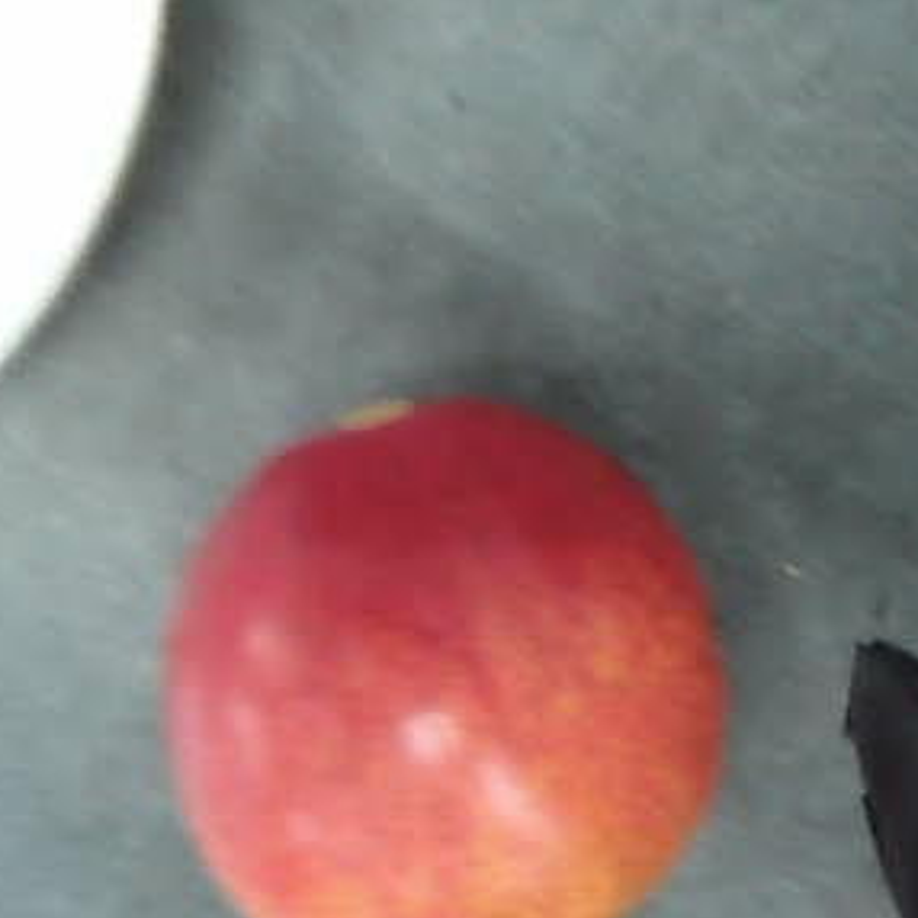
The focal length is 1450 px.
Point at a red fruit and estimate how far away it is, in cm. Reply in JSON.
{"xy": [447, 698], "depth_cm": 17.4}
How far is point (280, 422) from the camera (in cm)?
26.4
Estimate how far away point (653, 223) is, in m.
0.247
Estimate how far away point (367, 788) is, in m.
0.175
